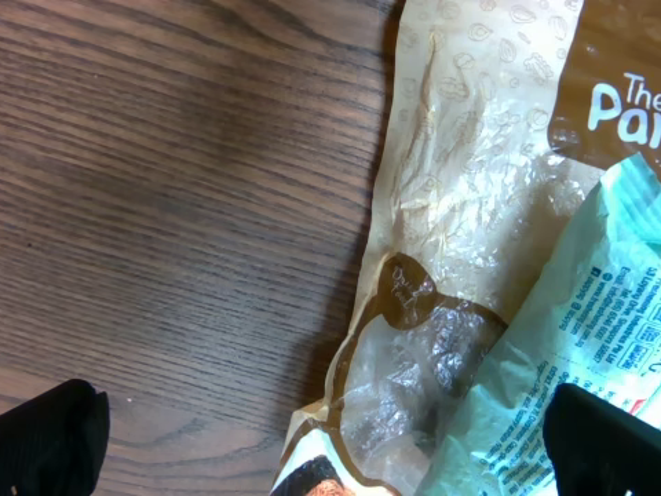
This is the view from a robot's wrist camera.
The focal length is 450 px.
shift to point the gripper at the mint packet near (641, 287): right: 6.6 centimeters, up: 2.7 centimeters
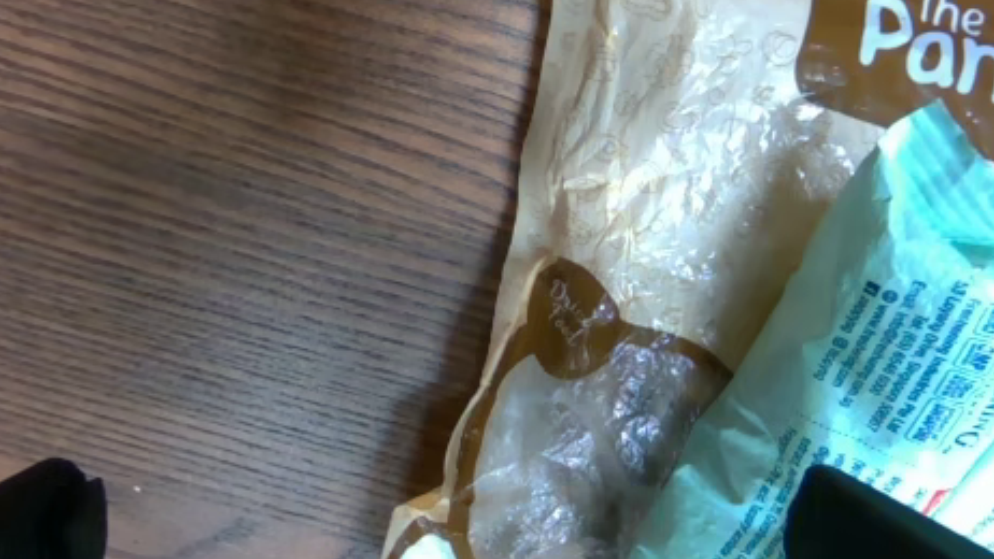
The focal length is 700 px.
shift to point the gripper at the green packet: right: 6.6 centimeters, up: 2.5 centimeters
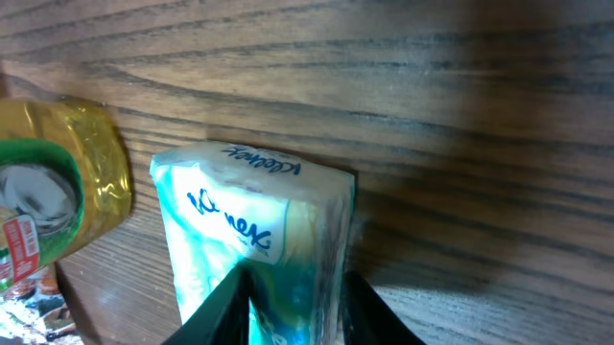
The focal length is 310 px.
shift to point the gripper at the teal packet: left: 1.1 centimeters, up: 3.2 centimeters
